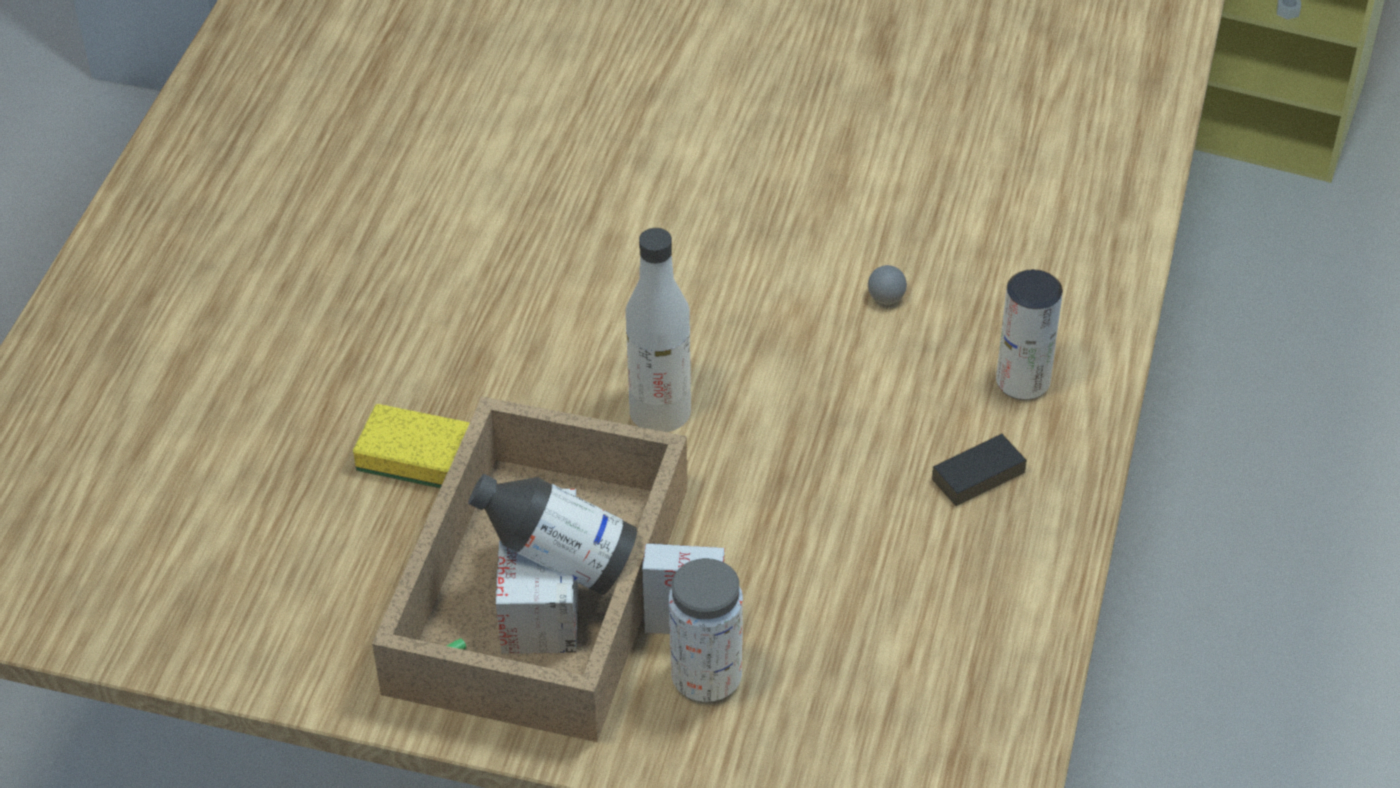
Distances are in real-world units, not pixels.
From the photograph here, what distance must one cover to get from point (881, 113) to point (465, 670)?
2.934 ft

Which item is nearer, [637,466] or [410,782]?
[637,466]

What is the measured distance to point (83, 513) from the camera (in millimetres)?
2386

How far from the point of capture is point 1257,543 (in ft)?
11.056

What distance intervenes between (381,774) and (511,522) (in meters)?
1.017

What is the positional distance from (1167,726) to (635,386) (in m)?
1.081

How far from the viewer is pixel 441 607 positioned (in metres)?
2.303

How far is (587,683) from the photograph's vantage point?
7.071 feet

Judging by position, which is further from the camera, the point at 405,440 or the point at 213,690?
the point at 405,440

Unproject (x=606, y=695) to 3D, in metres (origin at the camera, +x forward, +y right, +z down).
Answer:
(2.204, -0.081, 0.262)

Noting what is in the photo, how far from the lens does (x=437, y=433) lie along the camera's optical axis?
7.910ft

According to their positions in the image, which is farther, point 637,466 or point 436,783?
point 436,783

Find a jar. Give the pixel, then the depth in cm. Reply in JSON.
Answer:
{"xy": [706, 629], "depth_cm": 215.0}

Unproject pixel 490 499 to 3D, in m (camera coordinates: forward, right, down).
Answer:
(2.217, -0.183, 0.092)

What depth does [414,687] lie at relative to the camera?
7.275 ft

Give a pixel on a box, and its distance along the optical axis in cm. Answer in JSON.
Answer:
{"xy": [979, 469], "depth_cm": 238.8}

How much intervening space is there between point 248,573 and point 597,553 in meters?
0.348

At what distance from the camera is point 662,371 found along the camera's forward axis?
93.91 inches

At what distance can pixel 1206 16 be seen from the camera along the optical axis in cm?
287.3
